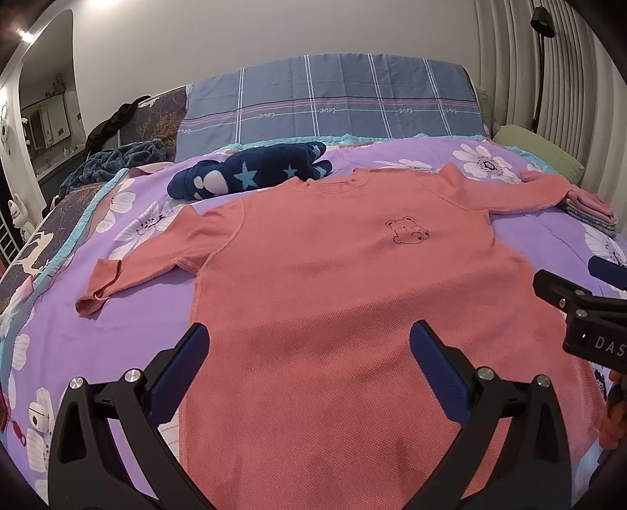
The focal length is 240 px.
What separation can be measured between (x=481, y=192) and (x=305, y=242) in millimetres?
319

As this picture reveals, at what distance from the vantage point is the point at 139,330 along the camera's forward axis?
0.687 feet

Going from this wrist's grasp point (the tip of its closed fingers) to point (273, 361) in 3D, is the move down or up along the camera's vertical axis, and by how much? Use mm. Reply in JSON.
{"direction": "down", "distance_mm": 52}

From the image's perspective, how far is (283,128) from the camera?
0.86 meters

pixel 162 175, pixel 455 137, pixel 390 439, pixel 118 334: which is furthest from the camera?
pixel 455 137

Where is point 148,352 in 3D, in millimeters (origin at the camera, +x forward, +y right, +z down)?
(188, -164, 98)

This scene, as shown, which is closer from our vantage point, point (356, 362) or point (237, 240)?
point (356, 362)

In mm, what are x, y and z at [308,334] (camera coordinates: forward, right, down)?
(196, -2, 67)

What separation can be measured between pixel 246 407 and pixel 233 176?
42.5 centimetres

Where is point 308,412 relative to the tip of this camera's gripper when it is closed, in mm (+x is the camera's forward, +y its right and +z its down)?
(16, -2, 78)

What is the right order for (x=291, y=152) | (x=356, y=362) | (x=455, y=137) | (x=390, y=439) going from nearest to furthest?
(x=390, y=439)
(x=356, y=362)
(x=291, y=152)
(x=455, y=137)

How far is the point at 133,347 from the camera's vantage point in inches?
7.59

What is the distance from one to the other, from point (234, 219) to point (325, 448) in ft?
1.03

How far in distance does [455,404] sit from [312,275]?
196mm

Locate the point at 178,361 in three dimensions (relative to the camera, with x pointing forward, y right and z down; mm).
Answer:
(77, -52, 42)

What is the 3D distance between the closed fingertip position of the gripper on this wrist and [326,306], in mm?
86

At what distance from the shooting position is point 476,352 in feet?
0.52

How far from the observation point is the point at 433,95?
0.88m

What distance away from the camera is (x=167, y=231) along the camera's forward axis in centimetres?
35.2

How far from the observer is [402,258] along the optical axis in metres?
0.26

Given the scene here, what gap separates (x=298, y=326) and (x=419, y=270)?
0.14 meters

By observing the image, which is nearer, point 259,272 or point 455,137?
point 259,272

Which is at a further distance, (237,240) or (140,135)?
(140,135)

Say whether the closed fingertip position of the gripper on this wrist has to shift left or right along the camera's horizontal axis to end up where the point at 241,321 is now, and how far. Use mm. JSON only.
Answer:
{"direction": "left", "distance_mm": 64}

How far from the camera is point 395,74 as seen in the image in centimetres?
87.0

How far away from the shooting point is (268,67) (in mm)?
865

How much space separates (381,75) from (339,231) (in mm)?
1032
